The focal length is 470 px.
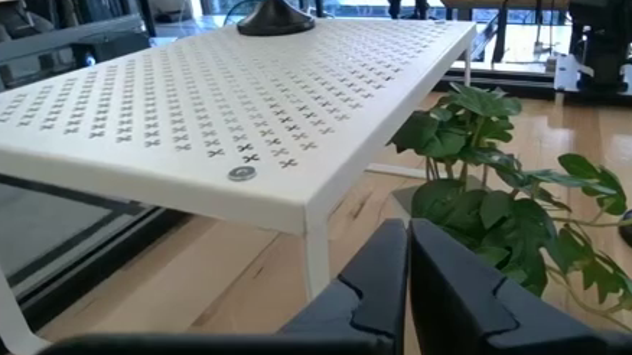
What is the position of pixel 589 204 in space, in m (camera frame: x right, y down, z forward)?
(0.258, 0.025, 0.415)

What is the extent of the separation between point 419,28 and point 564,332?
0.38 metres

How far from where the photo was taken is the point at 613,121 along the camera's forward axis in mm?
583

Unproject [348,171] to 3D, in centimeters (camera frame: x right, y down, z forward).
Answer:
(1.3, -0.3, 17.5)

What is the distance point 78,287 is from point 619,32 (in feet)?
2.27

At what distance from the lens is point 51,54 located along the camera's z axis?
4130 mm

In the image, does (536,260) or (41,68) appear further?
(41,68)

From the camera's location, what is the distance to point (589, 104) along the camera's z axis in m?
0.64

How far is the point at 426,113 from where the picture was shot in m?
0.27

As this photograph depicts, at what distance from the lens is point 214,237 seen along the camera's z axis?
0.43 meters

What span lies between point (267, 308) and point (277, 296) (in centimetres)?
1.3

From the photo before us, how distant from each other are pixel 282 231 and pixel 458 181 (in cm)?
13.3

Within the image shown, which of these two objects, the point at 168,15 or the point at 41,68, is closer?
the point at 41,68

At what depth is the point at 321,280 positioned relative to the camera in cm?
17.0

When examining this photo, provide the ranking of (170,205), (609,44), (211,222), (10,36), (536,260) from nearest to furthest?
(170,205), (536,260), (211,222), (609,44), (10,36)

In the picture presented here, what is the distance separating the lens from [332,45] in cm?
35.3

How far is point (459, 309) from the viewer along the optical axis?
2.56 inches

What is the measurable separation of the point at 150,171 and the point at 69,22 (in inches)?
180.71

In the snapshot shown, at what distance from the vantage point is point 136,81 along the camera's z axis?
0.30 meters

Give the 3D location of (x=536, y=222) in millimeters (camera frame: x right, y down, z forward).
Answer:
(120, 25, 243)

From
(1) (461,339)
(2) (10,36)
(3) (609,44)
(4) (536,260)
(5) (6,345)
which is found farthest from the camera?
(2) (10,36)

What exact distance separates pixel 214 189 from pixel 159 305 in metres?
0.23
